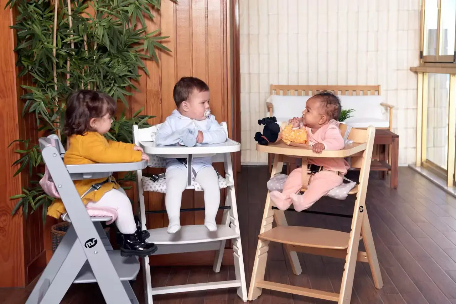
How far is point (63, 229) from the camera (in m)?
2.91
